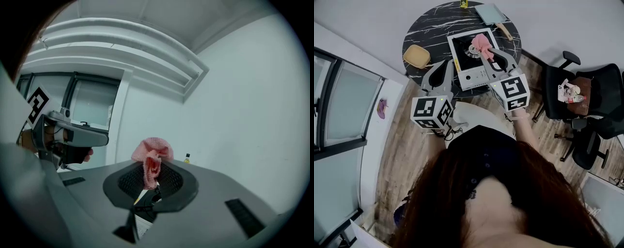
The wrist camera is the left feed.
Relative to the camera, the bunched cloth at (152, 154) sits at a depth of 0.10 meters.
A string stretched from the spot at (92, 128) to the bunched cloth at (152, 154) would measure 1.27 meters.
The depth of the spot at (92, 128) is 0.93 meters.
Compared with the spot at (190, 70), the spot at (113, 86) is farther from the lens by 0.19 meters.
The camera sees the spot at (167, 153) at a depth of 0.10 meters.
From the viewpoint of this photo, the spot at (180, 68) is 0.91 meters away.
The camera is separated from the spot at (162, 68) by 1.02 meters.
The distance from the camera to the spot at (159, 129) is 1.07 meters.
